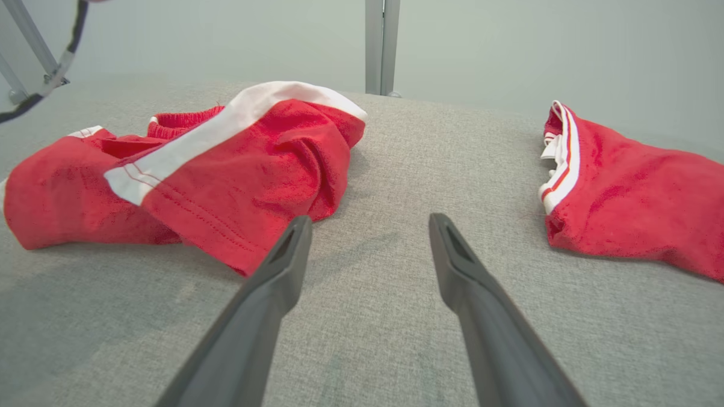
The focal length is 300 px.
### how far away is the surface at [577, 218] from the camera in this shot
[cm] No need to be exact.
20

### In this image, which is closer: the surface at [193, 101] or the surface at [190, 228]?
surface at [190, 228]

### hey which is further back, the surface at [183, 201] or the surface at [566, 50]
surface at [566, 50]

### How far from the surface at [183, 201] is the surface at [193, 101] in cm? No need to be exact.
27

